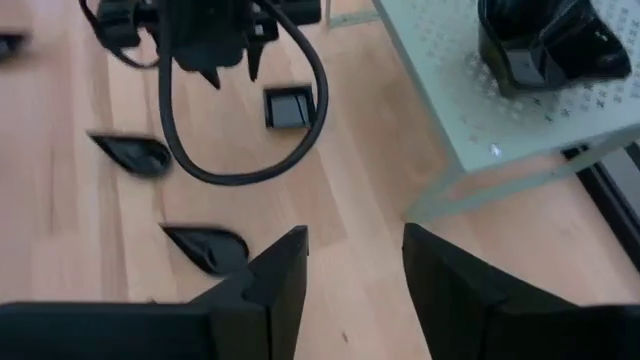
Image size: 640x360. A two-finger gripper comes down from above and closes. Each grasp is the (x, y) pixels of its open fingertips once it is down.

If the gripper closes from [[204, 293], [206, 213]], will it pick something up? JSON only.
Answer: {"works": true}

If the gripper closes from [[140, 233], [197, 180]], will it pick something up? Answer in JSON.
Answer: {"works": false, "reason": "misses"}

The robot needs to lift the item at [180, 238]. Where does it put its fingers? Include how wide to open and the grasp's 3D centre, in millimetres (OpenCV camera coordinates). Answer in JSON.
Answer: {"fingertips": [[181, 265], [233, 219]], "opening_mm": 70, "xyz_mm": [-121, 64, 348]}

